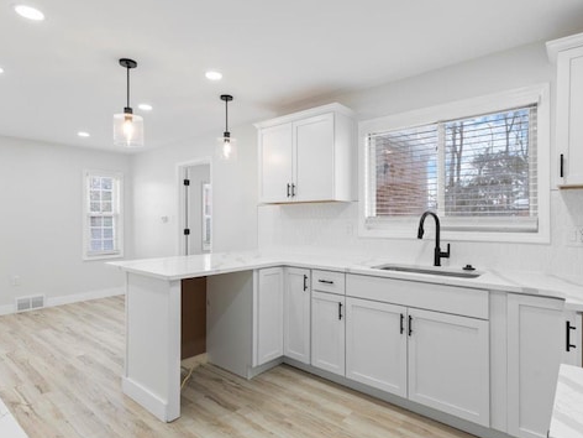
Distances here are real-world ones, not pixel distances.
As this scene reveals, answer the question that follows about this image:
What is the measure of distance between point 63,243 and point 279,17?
5.06 meters

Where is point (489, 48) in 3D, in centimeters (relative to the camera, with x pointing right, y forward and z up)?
(142, 256, 122)

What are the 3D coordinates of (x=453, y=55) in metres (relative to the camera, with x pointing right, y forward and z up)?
(1.21, 2.66, 1.22)

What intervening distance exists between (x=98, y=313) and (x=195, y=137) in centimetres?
284

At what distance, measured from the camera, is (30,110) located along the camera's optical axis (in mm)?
3993

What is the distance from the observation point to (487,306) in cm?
208

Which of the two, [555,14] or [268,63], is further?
[268,63]

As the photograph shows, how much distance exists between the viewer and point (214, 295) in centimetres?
326

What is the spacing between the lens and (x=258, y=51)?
8.69 feet

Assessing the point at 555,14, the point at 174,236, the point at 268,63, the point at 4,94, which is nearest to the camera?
the point at 555,14

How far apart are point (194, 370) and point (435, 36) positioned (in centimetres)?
321

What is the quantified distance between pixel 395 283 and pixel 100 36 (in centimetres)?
262

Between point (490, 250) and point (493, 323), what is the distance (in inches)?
28.2

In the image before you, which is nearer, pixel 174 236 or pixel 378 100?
pixel 378 100

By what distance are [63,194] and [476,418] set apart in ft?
19.6

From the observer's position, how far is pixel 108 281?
6010mm

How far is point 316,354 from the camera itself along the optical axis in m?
2.90

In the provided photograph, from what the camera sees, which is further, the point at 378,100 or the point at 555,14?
the point at 378,100

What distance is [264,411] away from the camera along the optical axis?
2445 millimetres

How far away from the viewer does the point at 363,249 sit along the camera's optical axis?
3.30m

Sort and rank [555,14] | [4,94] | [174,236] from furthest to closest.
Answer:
1. [174,236]
2. [4,94]
3. [555,14]

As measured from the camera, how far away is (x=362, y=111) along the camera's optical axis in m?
3.35

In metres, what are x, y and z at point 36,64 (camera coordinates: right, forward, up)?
(-2.04, 2.85, 1.23)
